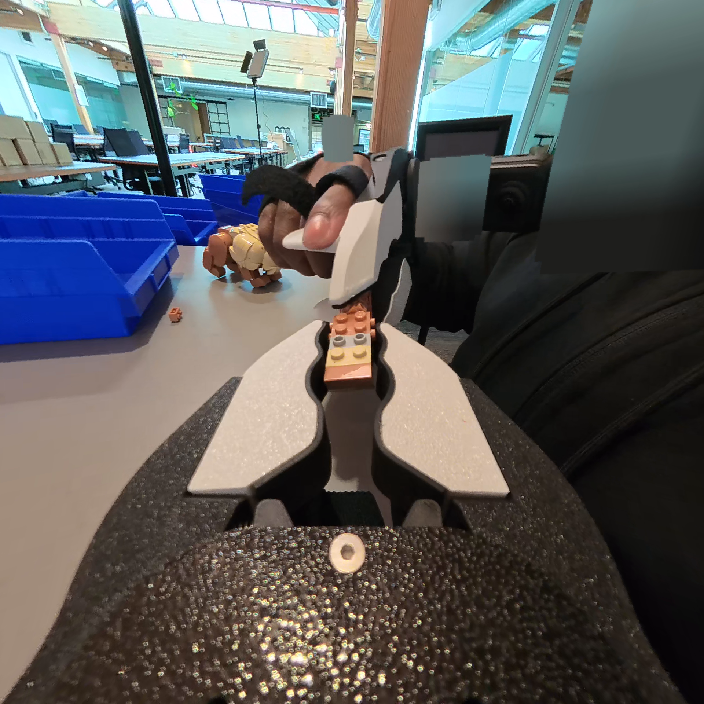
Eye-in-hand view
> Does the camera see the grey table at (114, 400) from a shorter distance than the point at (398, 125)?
yep
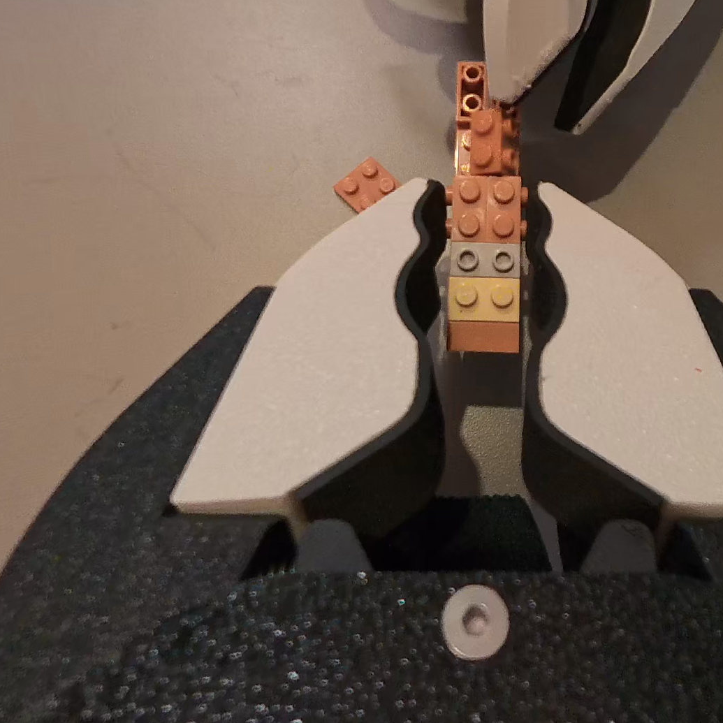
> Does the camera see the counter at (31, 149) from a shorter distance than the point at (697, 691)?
nope
